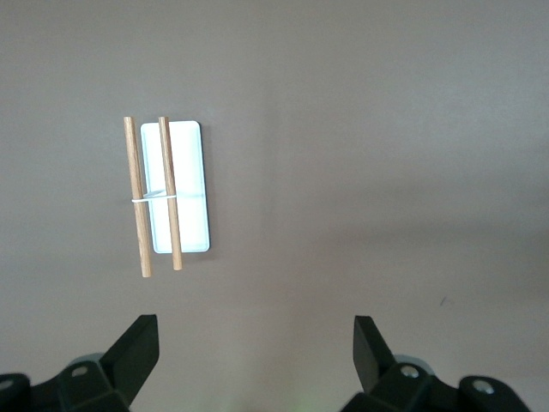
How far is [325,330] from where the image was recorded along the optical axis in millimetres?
660

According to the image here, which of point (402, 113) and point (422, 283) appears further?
point (422, 283)

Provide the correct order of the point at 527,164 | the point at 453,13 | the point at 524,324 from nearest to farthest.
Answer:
the point at 453,13 → the point at 527,164 → the point at 524,324

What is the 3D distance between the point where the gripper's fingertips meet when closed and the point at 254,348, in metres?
0.549

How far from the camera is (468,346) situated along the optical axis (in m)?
0.661

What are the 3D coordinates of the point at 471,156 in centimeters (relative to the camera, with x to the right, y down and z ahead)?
(35.6, -9.7, 60.4)

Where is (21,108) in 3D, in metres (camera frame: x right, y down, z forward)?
(-0.467, -0.184, 0.601)

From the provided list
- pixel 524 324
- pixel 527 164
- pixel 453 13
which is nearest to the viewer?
pixel 453 13

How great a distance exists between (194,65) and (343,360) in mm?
631

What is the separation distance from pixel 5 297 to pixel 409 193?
32.05 inches

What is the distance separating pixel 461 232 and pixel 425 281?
0.377 ft

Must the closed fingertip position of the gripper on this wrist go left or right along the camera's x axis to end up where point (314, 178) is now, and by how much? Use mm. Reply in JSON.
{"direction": "right", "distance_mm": 79}

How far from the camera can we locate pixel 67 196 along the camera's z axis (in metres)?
0.625

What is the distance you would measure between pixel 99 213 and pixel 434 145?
2.092 ft

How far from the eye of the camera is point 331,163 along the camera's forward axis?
1.999 feet

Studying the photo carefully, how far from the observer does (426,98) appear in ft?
1.934

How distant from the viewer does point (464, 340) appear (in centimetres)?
65.9

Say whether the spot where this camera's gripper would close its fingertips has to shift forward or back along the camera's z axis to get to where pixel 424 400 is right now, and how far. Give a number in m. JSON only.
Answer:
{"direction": "back", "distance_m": 0.070}

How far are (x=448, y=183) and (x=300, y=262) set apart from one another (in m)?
0.311

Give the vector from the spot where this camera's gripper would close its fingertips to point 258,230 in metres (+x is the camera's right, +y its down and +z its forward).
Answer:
(-0.025, -0.023, 0.466)

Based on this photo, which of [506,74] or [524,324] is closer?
[506,74]

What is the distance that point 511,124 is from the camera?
0.595m

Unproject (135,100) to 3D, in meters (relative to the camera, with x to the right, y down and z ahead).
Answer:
(-0.255, -0.196, 0.596)

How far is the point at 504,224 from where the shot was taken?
623mm

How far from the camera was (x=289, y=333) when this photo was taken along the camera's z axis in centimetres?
66.2

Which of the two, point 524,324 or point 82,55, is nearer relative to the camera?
point 82,55

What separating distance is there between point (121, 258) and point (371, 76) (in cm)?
57.6
